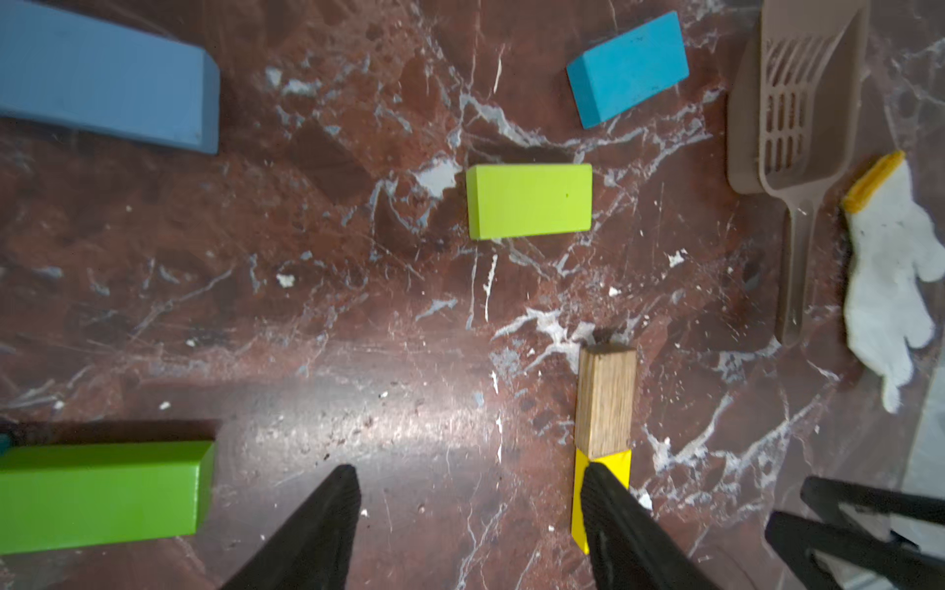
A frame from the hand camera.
For the next grasp on the teal block @ <628, 68>, shift left or shift right?
right
For the next grasp on the lime block @ <528, 199>, shift left or shift right?
right
tcp to the lime block @ <528, 199> along the approach axis, how far
(in mm) Digits only.
94
Robot, how far up or down in your own frame do you need to shift to line up with the lime block @ <528, 199> (mm)?
55 up
The teal block @ <628, 68>: how far in front of the fingers, along the direction the hand points (mm)? Digits only.
129
